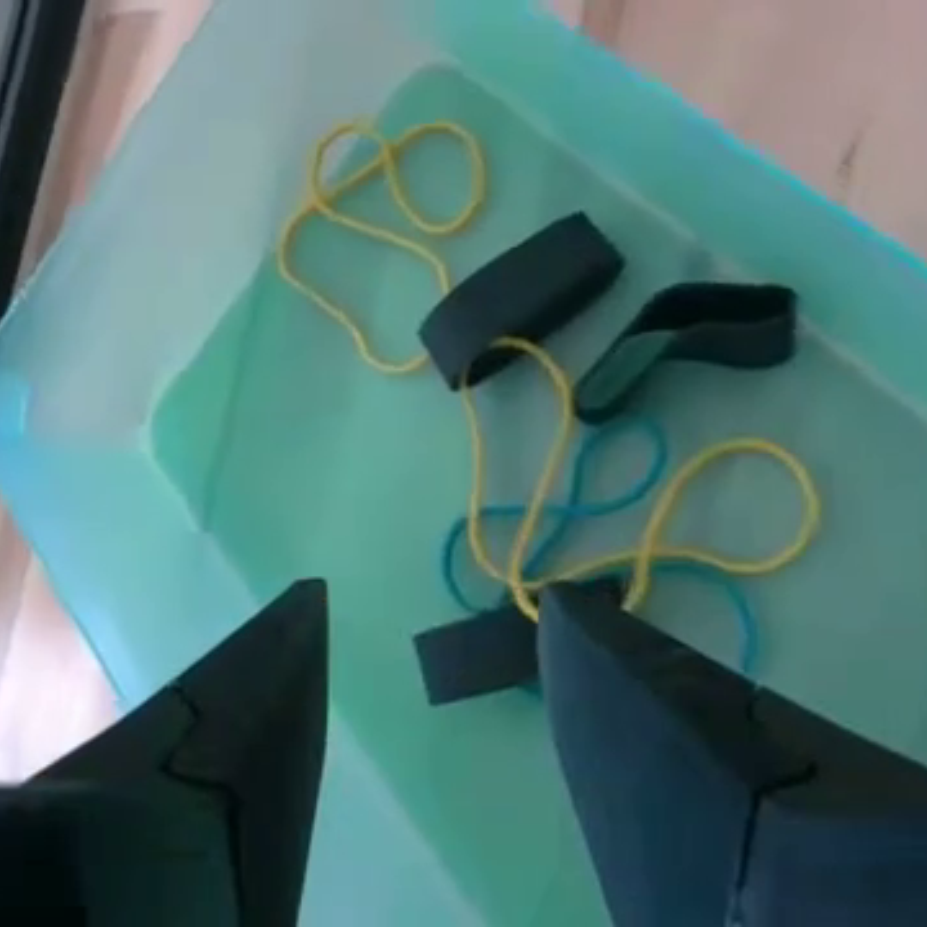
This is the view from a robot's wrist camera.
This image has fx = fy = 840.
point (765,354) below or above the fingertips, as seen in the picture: above
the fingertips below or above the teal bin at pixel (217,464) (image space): below
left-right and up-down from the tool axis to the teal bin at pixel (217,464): left: 0.060m, then down: 0.041m
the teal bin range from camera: 0.287m
